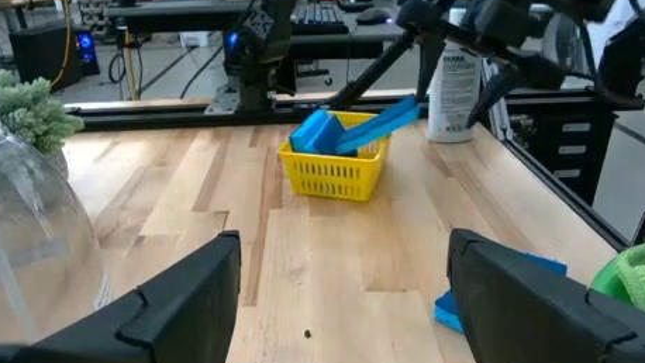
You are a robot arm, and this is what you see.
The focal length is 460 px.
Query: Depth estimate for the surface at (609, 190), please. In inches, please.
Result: 100.8 inches
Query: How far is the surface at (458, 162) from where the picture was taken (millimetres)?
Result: 607 millimetres
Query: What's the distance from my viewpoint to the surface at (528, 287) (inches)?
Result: 3.0 inches
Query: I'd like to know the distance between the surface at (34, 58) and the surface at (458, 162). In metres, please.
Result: 4.706 metres
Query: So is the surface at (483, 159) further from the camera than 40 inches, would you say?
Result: No
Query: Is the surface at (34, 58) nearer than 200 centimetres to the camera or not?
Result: No
